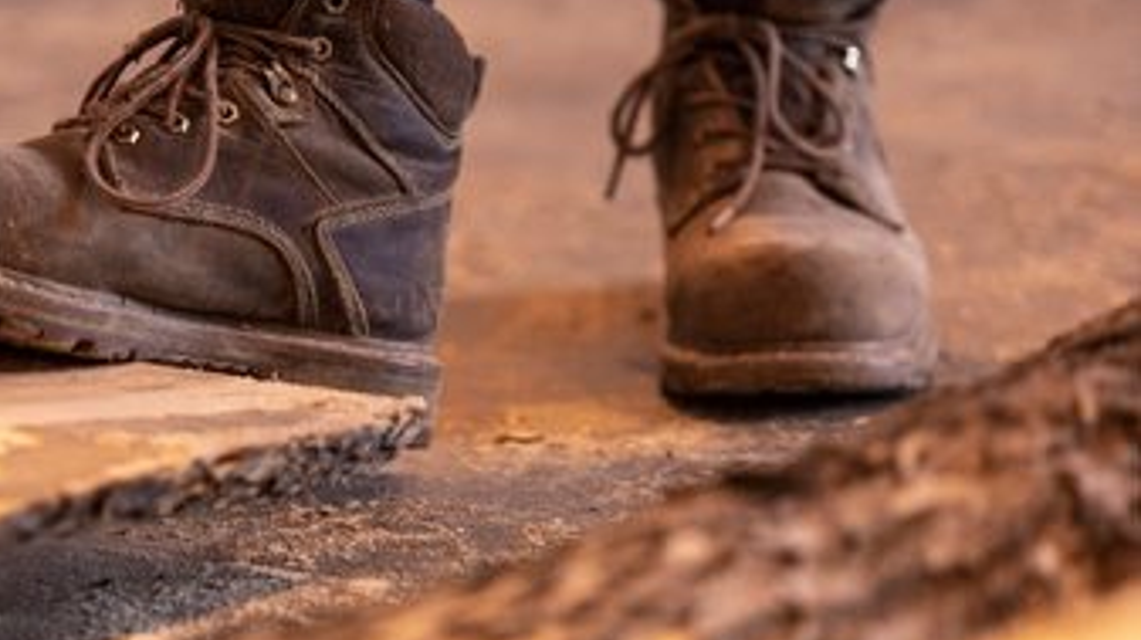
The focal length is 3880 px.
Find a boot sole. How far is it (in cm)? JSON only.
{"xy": [86, 313], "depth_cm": 157.2}
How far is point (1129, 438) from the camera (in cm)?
122.2
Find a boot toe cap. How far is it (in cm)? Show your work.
Pixel: (797, 286)
Edges: (668, 289), (926, 282)
Apparent size = √((926 - 668)² + (289 - 282)²) = 258 px
Real size ≈ 12.0 cm
Depth = focal length × real size / apparent size = 3880 × 12.0 / 258 = 180.5 cm
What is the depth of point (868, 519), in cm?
117.7
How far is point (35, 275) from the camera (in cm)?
156.8
